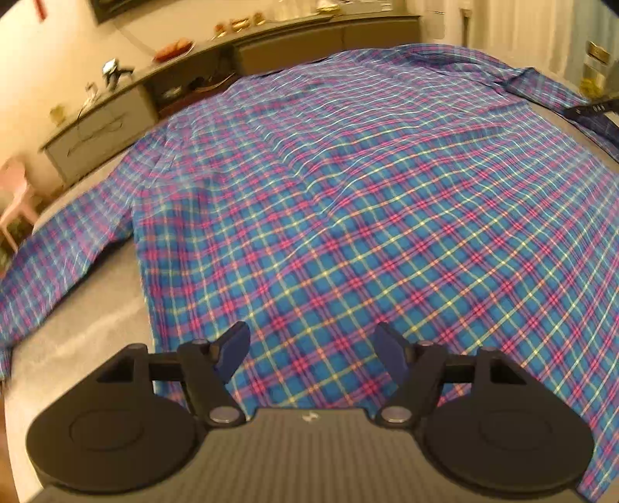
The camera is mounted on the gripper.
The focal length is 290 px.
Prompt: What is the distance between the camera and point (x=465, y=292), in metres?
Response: 0.166 metres.

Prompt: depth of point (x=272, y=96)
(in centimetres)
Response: 36.4 centimetres.

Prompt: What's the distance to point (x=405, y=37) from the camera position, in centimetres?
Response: 121.2 centimetres.

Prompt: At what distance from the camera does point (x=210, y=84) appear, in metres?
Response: 1.130 metres.

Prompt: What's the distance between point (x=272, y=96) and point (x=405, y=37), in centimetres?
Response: 147.3 centimetres.

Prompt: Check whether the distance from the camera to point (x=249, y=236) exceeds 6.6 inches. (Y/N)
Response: Y.

